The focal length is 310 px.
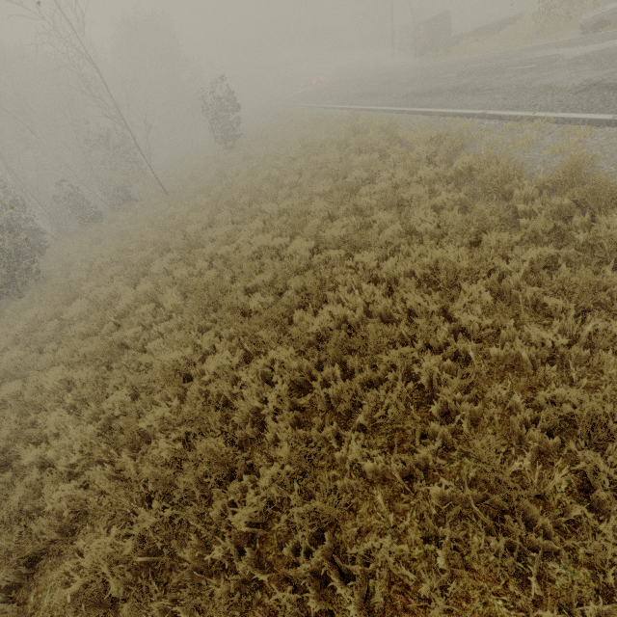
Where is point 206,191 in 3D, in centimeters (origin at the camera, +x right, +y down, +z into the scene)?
(-518, -597, 1573)

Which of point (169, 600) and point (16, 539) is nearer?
point (169, 600)

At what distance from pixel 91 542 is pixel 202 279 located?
5371mm

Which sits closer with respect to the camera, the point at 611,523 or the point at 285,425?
the point at 611,523

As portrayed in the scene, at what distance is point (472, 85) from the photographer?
13.1 m

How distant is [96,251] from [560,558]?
58.5 feet

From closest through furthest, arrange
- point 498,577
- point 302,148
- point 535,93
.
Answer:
point 498,577 < point 535,93 < point 302,148

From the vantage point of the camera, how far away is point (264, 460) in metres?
3.68

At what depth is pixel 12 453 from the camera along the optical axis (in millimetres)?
6102

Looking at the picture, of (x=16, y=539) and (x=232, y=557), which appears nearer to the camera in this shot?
(x=232, y=557)

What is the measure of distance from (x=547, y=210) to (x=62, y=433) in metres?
9.10

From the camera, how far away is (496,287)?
461 cm

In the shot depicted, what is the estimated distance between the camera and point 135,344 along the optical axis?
723 cm

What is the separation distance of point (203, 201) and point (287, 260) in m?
9.06

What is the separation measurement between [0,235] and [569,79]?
863 inches

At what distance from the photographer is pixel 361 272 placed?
595 cm

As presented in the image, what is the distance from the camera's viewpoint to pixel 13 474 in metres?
5.62

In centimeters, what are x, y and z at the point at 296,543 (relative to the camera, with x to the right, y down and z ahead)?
(-12, 242, 318)

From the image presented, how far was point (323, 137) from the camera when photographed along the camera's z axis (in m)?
15.4

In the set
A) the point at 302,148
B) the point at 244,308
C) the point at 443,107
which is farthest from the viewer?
the point at 302,148

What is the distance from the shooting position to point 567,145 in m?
6.82

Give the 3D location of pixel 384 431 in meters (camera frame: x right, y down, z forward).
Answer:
(0.94, 1.53, 3.83)
